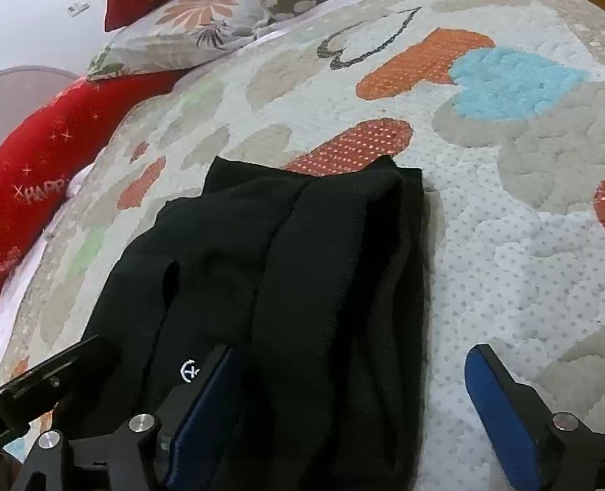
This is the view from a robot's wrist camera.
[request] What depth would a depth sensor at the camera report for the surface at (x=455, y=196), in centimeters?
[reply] 16.0
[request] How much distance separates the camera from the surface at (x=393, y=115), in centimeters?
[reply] 22.1
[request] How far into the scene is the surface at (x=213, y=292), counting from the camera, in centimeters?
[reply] 14.8
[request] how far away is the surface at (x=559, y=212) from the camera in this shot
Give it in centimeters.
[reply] 12.6
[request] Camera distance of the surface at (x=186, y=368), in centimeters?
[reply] 13.3
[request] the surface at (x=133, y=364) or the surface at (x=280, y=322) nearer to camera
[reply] surface at (x=280, y=322)
